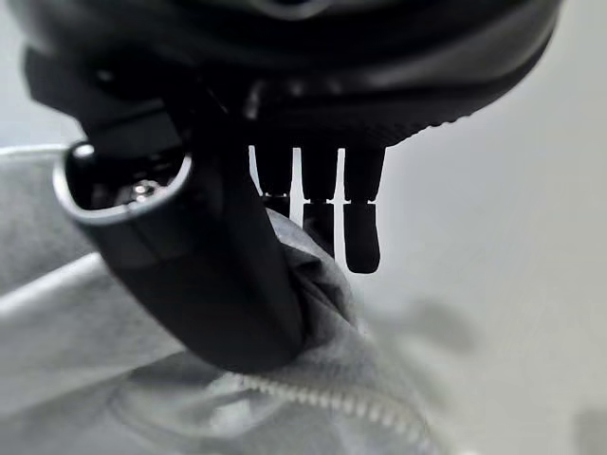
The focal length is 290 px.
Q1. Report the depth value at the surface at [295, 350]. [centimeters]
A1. approx. 8.6 centimeters

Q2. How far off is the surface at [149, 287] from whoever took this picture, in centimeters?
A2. approx. 6.1 centimeters

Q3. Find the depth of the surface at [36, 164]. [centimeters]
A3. approx. 10.5 centimeters

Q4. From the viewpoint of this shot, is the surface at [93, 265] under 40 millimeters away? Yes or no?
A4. no

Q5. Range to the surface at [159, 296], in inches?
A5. approx. 2.5 inches

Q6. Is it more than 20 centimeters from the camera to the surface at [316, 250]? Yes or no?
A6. no

